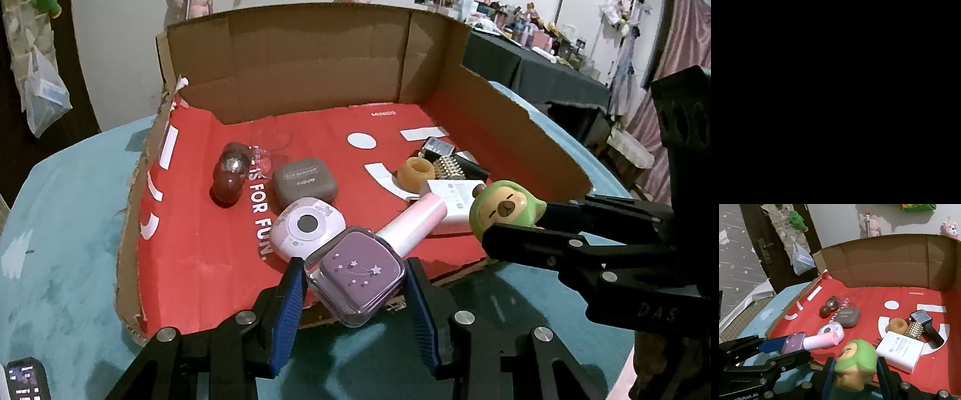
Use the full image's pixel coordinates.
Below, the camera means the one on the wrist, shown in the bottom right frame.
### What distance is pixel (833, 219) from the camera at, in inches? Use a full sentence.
Relative to the camera, pixel (833, 219) sits at a depth of 50.1 inches.

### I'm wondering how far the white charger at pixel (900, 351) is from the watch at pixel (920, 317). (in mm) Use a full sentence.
The real-world distance between the watch at pixel (920, 317) and the white charger at pixel (900, 351) is approximately 81 millimeters.

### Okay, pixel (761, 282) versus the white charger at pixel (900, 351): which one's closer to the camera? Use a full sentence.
Between pixel (761, 282) and the white charger at pixel (900, 351), the lens is nearest to the white charger at pixel (900, 351).

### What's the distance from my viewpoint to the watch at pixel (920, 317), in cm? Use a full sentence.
In this image, the depth of the watch at pixel (920, 317) is roughly 19.1 centimeters.

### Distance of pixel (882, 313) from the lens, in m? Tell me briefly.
Along the camera's viewing axis, pixel (882, 313) is 0.258 meters out.

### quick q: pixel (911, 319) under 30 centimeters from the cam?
yes

